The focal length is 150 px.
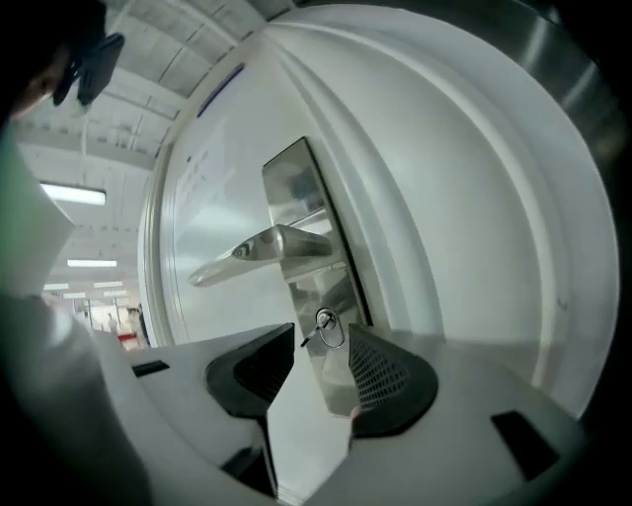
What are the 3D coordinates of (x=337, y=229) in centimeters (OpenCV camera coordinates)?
(1.7, -1.9, 12.9)

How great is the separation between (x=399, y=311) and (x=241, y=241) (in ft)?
0.662

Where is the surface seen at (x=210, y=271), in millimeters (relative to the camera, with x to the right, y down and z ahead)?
(-91, 17, 111)

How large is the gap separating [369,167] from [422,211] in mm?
45

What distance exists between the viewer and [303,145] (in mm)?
150

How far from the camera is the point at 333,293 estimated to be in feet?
0.415

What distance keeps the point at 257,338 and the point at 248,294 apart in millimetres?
127

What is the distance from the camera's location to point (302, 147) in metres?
0.150

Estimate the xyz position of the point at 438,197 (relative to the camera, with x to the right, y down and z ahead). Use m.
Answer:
(0.066, -0.030, 0.066)

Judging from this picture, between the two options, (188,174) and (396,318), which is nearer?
(396,318)

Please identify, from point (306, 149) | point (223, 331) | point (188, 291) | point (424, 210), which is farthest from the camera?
point (188, 291)

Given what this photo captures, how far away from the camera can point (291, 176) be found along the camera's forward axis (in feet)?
0.509

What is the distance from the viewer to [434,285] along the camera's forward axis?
0.072 m

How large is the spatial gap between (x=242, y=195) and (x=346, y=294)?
0.644 feet

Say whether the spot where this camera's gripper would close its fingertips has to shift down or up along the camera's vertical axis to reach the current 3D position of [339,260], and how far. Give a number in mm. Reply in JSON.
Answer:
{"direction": "up", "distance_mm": 45}

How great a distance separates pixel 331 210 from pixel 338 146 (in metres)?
0.055

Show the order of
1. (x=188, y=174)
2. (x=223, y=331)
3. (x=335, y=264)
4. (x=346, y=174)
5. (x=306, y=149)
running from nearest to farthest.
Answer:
(x=346, y=174) → (x=335, y=264) → (x=306, y=149) → (x=223, y=331) → (x=188, y=174)

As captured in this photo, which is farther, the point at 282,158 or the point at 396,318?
the point at 282,158

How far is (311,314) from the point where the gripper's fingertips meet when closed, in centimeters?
3.2

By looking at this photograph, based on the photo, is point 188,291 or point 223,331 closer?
point 223,331

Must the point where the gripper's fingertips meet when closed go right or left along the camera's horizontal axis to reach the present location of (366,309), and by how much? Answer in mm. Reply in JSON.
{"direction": "right", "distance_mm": 48}

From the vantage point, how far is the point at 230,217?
21.2cm

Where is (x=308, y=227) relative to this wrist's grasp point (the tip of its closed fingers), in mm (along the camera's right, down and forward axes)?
(-2, -75, 32)

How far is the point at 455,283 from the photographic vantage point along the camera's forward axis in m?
0.063

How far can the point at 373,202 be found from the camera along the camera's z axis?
0.300 ft

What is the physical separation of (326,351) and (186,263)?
38.4 centimetres

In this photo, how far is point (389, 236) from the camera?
0.285 ft
